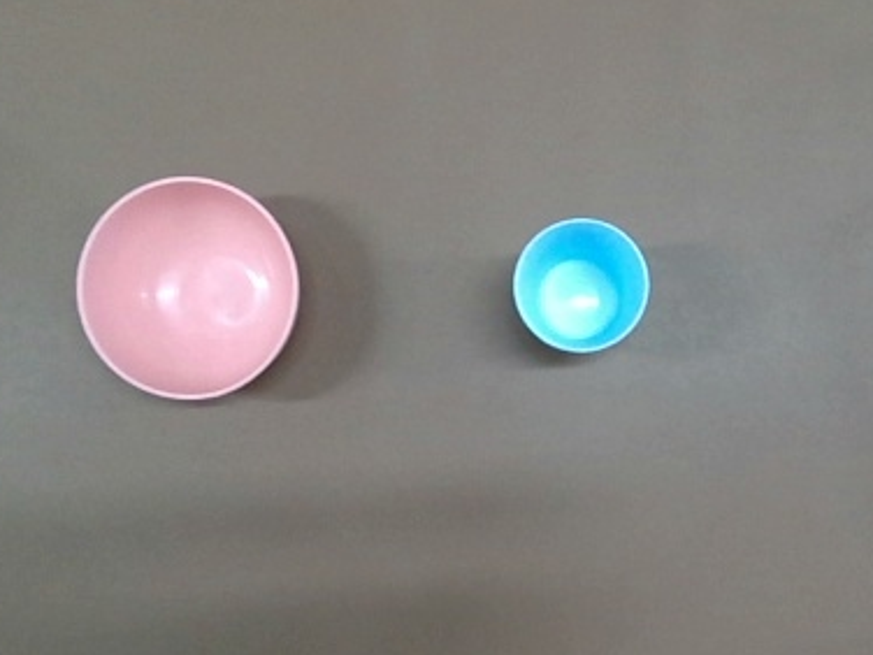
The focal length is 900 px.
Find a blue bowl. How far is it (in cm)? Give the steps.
Location: (583, 284)
Edges: (581, 219), (581, 351)
Size in the image = 351 − 219 = 132 px
Real size ≈ 8.4 cm
Depth = focal length × real size / size in the image = 900 × 8.4 / 132 = 57.3 cm
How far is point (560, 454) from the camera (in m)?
0.597
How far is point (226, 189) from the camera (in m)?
0.553
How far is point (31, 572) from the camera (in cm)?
60.0
